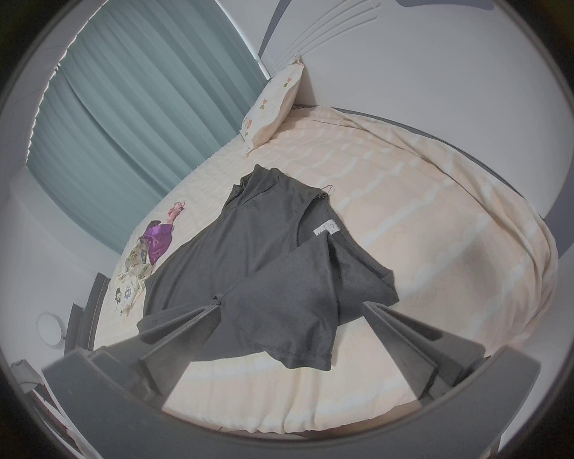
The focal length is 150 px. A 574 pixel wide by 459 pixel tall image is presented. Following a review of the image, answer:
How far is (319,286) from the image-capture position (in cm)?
16.6

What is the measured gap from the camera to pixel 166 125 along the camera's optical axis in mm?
1057

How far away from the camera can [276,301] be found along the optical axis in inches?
7.26

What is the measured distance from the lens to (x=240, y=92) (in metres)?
1.104

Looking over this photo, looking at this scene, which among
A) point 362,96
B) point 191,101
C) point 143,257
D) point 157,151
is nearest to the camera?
point 362,96

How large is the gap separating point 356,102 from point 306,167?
0.252 metres

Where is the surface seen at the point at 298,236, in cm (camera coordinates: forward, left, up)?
(22.9, -1.8, -1.0)

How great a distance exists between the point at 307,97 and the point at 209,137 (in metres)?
1.161

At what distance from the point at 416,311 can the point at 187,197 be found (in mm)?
878

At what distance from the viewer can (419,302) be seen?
0.372ft

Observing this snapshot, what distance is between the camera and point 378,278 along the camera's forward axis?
144 mm

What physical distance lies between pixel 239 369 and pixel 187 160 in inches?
70.10

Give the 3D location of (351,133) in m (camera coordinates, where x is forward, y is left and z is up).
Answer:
(0.355, -0.174, 0.256)

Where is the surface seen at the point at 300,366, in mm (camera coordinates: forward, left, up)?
(126, -14, -139)

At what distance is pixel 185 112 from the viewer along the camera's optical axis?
1051 mm

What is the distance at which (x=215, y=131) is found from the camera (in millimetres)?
1273

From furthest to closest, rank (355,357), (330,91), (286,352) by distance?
(330,91)
(286,352)
(355,357)

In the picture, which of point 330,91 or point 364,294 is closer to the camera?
point 364,294

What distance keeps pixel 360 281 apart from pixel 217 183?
59.8 centimetres

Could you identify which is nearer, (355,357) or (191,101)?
(355,357)

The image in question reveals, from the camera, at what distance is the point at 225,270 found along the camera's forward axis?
10.38 inches

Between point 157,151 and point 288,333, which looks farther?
point 157,151

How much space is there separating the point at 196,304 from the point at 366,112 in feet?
1.937
